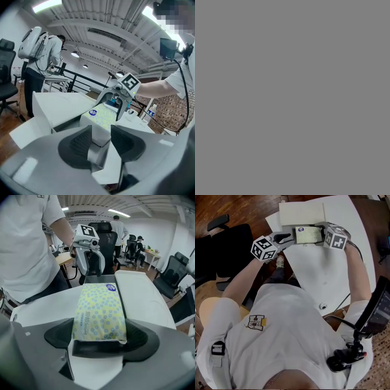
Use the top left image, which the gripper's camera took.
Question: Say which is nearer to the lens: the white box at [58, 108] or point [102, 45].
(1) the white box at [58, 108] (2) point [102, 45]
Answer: (1)

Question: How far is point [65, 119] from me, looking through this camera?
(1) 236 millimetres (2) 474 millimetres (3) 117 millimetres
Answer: (3)

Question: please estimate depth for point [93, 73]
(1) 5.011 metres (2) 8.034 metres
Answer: (1)

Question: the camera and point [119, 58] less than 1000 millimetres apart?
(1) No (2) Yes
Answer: (1)

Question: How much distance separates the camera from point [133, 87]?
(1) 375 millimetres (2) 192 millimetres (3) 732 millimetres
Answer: (2)

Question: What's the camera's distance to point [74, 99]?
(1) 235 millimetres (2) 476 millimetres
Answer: (1)

